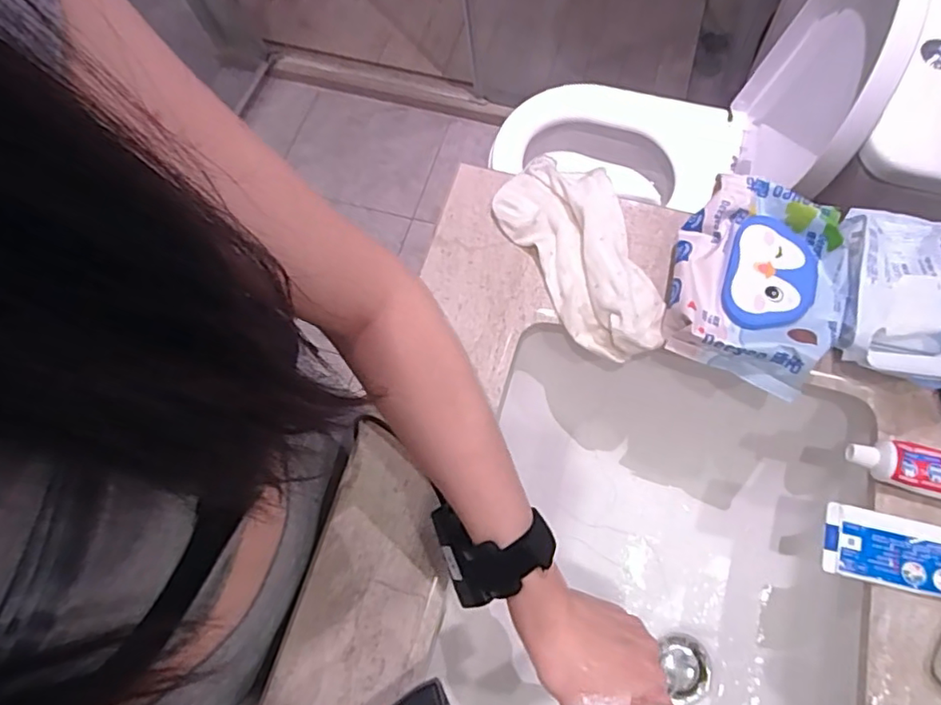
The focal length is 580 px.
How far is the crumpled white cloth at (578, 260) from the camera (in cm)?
52.1
